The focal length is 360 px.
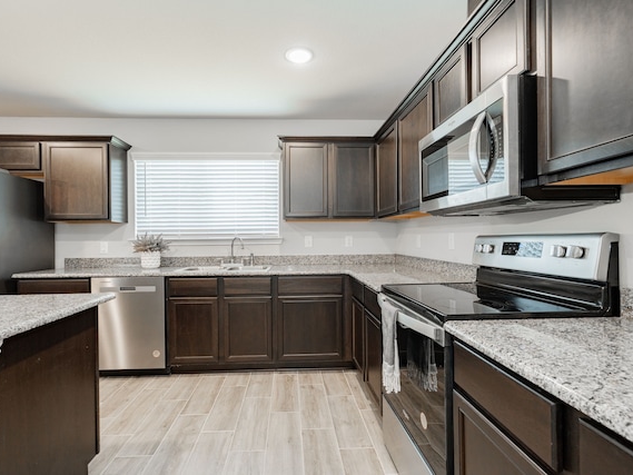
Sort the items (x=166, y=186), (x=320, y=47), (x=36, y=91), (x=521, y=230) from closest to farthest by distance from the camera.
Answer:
1. (x=521, y=230)
2. (x=320, y=47)
3. (x=36, y=91)
4. (x=166, y=186)

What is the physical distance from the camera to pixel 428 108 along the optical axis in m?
2.15

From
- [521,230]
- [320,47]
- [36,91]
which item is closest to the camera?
[521,230]

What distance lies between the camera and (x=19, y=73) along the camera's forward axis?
8.81ft

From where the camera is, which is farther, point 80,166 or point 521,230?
point 80,166

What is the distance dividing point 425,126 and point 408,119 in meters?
0.36

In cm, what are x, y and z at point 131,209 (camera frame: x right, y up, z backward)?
(-193, 29, -370)

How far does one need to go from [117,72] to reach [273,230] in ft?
6.35

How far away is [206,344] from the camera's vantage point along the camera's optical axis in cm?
315

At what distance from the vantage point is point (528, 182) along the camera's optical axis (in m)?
1.28

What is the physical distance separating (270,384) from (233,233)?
1581 millimetres

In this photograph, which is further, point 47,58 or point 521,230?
point 47,58

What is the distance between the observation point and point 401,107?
8.78 feet

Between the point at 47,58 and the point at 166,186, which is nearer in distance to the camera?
the point at 47,58

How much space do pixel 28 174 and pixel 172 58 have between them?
196 cm

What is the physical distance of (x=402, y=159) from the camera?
2.73 m

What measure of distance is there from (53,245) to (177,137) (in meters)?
1.67

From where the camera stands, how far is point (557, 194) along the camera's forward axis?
132 cm

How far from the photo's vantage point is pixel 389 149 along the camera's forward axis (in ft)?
9.95

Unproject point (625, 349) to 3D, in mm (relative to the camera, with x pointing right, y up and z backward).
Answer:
(770, -280, -924)

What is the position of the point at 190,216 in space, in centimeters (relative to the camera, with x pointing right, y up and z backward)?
(-132, 22, -375)

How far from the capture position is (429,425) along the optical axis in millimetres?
1415

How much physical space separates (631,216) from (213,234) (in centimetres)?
329
